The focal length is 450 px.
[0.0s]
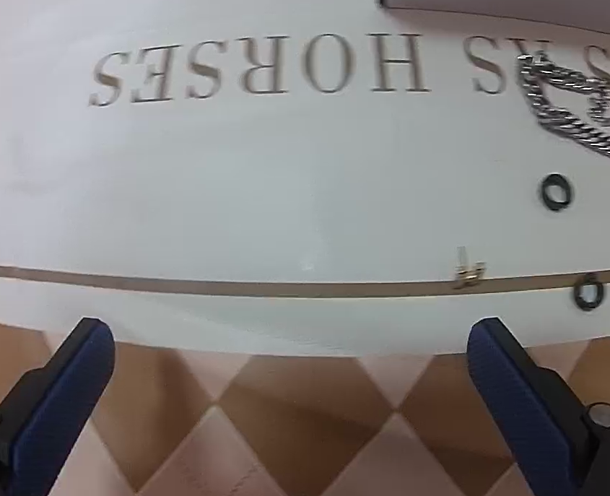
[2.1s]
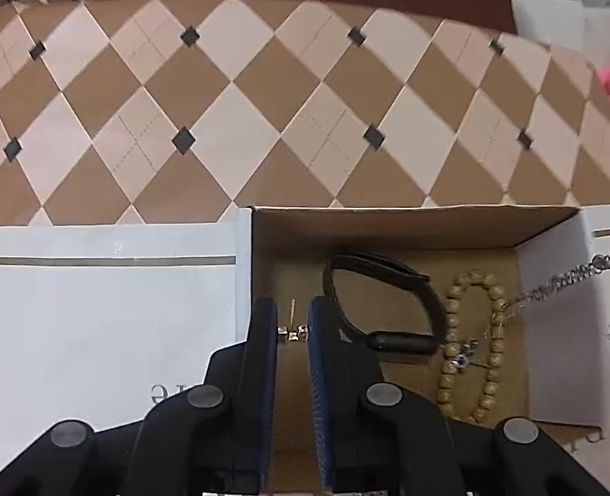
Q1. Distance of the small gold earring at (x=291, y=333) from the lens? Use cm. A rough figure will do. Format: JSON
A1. {"estimate_cm": 24}

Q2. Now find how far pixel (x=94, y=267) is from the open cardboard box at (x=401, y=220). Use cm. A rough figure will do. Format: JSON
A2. {"estimate_cm": 17}

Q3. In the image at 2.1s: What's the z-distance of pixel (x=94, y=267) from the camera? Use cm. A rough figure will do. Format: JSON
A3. {"estimate_cm": 24}

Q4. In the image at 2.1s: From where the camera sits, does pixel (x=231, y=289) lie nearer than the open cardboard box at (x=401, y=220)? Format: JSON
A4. {"estimate": false}

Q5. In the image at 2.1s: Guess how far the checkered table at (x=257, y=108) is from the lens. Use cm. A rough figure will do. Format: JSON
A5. {"estimate_cm": 27}

